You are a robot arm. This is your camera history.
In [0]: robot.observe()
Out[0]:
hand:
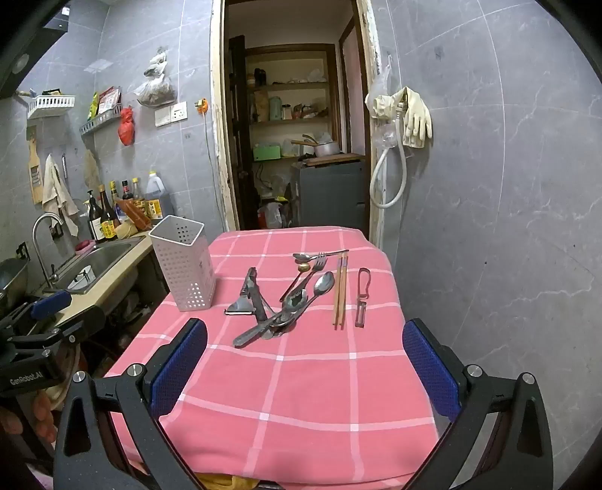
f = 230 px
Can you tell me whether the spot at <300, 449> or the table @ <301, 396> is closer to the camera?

The spot at <300, 449>

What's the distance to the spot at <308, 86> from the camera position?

1.829 m

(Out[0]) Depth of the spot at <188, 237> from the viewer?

0.448 m

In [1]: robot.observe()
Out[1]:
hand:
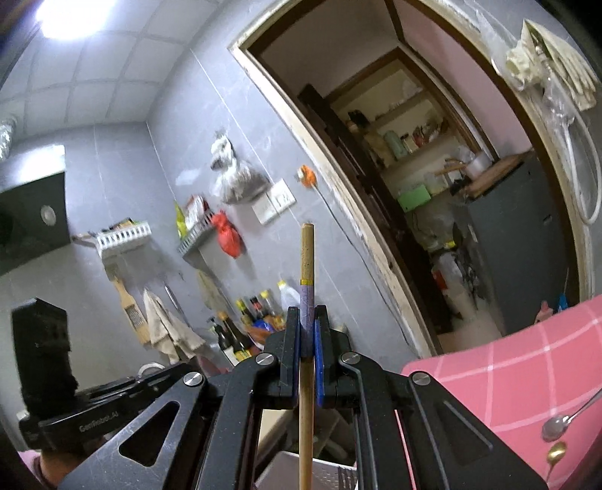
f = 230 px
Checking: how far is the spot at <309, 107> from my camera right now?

1.398 m

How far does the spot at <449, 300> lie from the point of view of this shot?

1.355 m

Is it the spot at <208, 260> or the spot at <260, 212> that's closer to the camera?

The spot at <260, 212>

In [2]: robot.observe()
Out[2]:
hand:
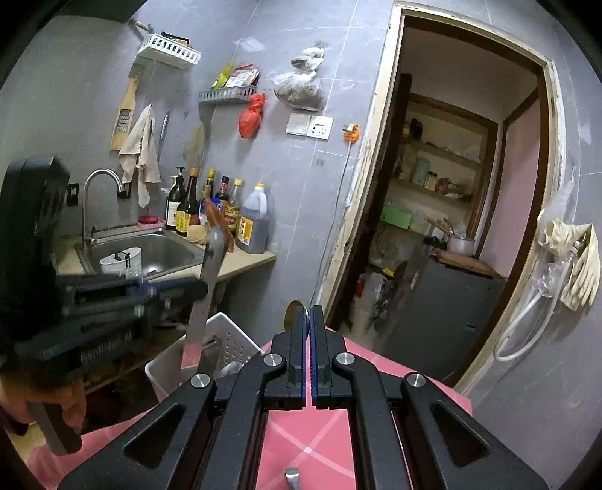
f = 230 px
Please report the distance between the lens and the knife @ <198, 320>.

0.166 m

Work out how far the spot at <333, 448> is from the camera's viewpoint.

0.244 m

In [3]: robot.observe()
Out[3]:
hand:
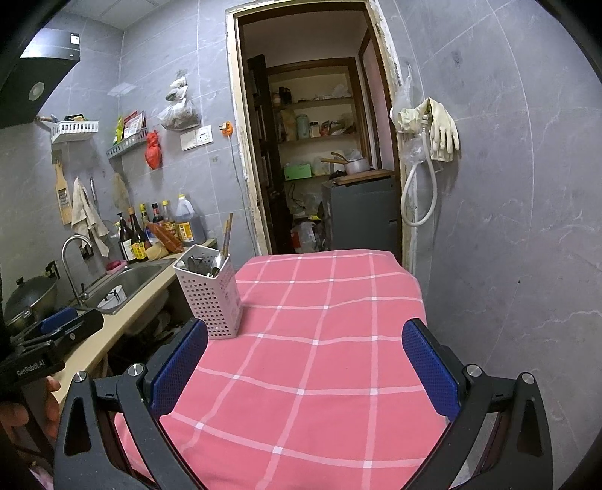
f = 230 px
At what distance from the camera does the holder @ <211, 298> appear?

0.381 m

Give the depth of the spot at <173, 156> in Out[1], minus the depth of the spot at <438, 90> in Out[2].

-0.341 m

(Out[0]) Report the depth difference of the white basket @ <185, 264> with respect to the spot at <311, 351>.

0.050 m

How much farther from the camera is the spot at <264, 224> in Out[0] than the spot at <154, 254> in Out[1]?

1.044 m

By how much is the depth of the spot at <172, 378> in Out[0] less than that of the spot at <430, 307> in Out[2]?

0.935 m

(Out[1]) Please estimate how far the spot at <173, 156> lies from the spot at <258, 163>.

0.603 m

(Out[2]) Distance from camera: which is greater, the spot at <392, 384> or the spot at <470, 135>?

The spot at <470, 135>

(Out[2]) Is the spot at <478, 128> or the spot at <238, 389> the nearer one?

The spot at <238, 389>

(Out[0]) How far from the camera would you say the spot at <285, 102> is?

1.908 m

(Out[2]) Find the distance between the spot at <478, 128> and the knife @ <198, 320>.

2.289 m

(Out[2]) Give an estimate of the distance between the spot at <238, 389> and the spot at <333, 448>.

0.306 m

